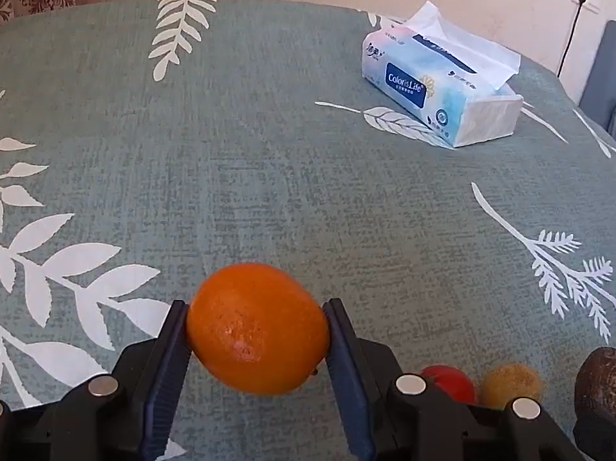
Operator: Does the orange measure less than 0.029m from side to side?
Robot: no
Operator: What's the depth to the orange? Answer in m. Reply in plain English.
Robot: Around 0.099m.
